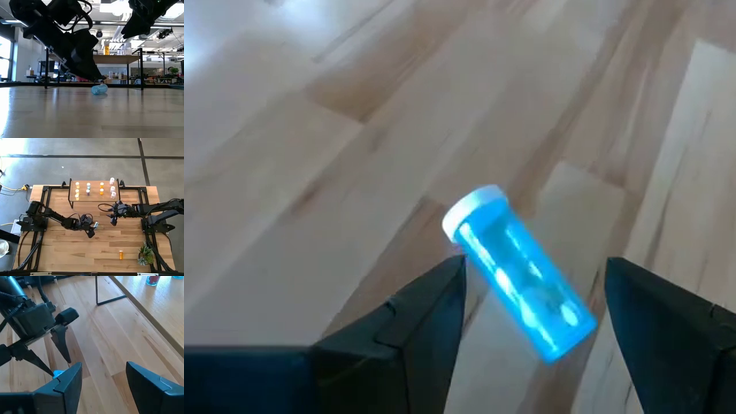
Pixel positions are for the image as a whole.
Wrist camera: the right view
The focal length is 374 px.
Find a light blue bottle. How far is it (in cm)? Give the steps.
Position in the image: (517, 276)
Opposite edges: (463, 198), (573, 349)
Apparent size = √((573 - 463)² + (349 - 198)²) = 187 px
Real size ≈ 6.5 cm
Depth = focal length × real size / apparent size = 374 × 6.5 / 187 = 13.0 cm
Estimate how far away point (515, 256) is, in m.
0.134
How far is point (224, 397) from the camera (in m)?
0.035
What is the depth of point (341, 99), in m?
0.183
